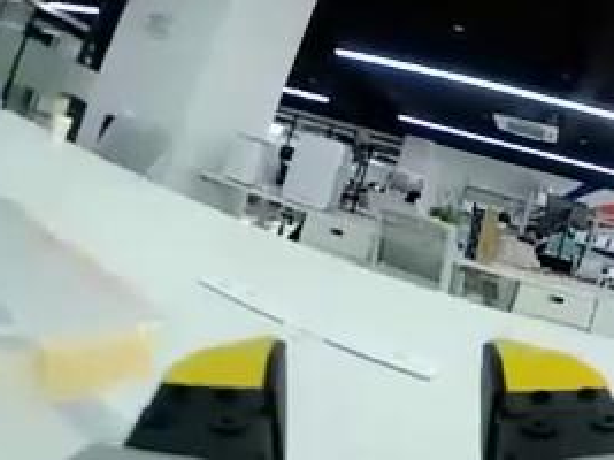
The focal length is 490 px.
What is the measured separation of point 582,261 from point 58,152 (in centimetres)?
492.9

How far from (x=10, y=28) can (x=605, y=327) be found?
6.341 m

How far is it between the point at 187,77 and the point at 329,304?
8.983 feet

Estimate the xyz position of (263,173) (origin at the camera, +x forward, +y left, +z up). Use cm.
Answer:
(304.8, 27.8, 35.0)

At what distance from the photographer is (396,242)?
235.3cm

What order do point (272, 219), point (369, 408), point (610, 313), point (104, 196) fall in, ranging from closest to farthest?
point (369, 408)
point (104, 196)
point (610, 313)
point (272, 219)

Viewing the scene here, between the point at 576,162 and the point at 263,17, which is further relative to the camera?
the point at 576,162

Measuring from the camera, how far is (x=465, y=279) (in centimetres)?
242.8

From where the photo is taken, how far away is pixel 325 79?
16.950 feet

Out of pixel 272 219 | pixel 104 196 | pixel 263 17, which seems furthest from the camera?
pixel 272 219

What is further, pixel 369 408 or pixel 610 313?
pixel 610 313

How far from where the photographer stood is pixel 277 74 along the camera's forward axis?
12.348ft

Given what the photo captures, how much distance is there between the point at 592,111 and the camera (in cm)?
401.3

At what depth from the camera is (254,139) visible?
9.722 ft

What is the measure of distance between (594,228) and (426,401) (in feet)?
16.534

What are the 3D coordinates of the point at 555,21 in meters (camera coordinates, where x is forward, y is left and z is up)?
(3.105, -1.898, 1.562)

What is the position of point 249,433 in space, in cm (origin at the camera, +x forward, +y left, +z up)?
(8.0, 1.1, -3.6)

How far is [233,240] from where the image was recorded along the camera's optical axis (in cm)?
97.3

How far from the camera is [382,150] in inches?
194.17

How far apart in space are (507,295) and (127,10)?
3.402 metres

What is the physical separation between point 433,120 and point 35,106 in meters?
4.381

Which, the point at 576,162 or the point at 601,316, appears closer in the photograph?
the point at 601,316

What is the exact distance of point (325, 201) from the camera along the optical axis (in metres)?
2.753
